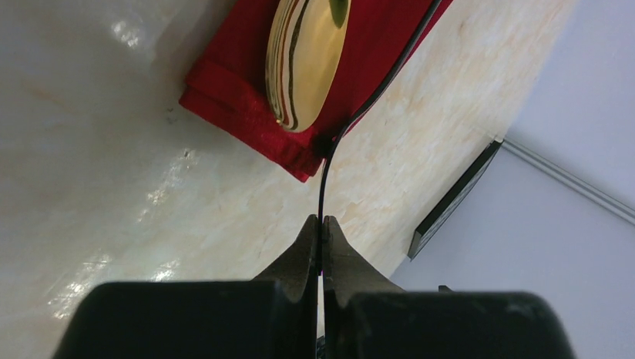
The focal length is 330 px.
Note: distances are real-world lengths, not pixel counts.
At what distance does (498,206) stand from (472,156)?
1.415 ft

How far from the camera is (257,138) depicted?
0.11 metres

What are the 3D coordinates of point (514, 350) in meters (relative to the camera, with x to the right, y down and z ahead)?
(0.018, 0.015, 0.029)

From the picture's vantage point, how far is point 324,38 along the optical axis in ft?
0.30

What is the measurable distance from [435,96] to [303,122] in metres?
0.21

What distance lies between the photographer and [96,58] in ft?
0.26

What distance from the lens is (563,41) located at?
1.941 feet

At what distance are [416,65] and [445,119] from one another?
0.15 meters

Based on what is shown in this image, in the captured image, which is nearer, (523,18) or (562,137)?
(523,18)

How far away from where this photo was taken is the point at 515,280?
954mm

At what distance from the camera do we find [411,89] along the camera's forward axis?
0.23 metres

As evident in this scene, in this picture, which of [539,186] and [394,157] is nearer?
[394,157]

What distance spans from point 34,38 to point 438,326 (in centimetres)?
8.9

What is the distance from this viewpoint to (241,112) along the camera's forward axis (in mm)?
94

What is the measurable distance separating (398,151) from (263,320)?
0.28m

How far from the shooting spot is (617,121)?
0.66 meters

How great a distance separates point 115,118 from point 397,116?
19.1 cm

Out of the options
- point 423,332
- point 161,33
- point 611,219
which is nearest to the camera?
point 423,332

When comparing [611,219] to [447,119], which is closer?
[447,119]

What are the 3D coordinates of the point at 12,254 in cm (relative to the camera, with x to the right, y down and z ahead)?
(-8.5, 2.1, 9.3)

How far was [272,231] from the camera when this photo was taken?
8.16 inches

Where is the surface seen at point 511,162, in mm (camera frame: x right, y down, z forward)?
(618, -55, 1046)

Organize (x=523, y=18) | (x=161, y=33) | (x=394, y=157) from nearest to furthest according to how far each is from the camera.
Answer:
(x=161, y=33) → (x=394, y=157) → (x=523, y=18)
